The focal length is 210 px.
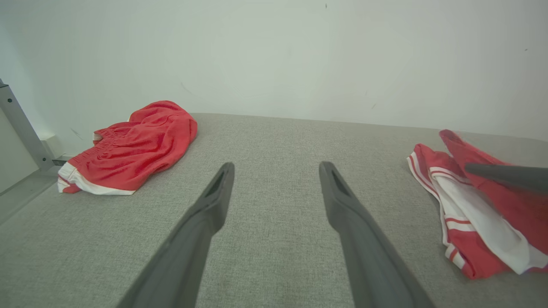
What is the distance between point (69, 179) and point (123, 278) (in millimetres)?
156

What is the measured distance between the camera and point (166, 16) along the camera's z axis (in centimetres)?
53.4

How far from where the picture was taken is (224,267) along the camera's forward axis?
18.8cm

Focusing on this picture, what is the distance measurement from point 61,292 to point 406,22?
779 mm

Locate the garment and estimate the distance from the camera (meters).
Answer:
(466, 222), 0.213 meters

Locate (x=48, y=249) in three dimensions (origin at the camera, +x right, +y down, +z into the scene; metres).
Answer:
(-0.228, 0.087, 0.195)

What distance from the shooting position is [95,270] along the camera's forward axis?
7.10 inches

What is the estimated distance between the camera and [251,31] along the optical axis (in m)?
0.542

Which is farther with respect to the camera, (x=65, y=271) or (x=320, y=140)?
(x=320, y=140)

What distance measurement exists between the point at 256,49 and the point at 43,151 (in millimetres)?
795

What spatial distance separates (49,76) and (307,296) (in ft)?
3.158

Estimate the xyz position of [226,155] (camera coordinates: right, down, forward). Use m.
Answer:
(-0.074, -0.012, 0.322)

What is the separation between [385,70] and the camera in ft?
1.859

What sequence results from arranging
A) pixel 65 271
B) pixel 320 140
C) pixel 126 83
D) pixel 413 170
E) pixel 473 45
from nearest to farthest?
pixel 65 271, pixel 413 170, pixel 320 140, pixel 473 45, pixel 126 83

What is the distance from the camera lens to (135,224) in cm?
21.9

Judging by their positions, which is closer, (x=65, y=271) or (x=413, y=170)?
(x=65, y=271)

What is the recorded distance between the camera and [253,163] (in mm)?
306

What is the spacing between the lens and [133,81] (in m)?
0.622
